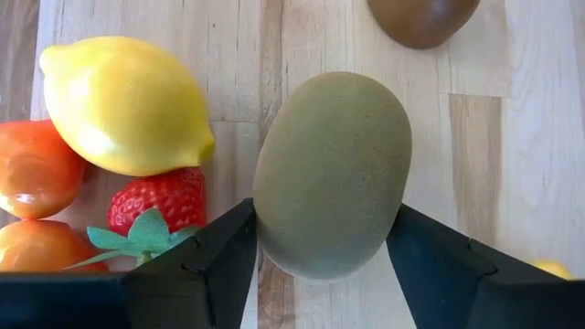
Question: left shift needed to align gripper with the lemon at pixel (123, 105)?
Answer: Yep.

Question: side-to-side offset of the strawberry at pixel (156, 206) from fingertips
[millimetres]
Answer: From here, 52 millimetres to the left.

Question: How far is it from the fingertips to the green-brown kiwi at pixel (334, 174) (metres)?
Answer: Roughly 0.03 metres.

